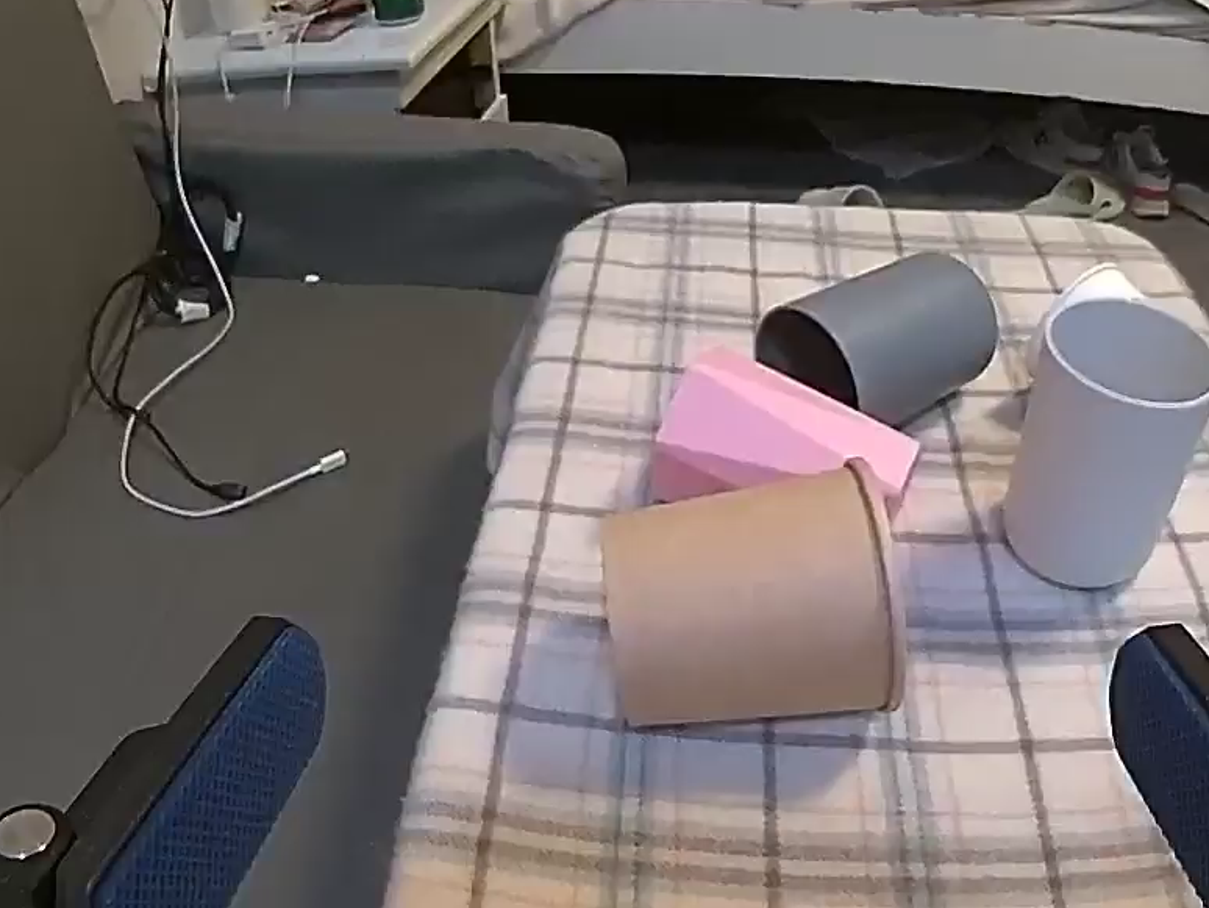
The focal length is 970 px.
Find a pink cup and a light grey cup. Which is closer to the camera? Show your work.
Pink cup: at (775, 447), depth: about 36.9 cm
Light grey cup: at (1106, 444), depth: about 32.5 cm
Depths: 32.5 < 36.9
Closer to the camera: light grey cup
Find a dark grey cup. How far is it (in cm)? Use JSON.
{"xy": [880, 335], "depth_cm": 41.5}
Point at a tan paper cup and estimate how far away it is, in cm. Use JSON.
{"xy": [752, 600], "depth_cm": 28.3}
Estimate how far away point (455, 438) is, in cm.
75.1
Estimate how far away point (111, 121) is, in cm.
82.7
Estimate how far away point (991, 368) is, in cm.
49.9
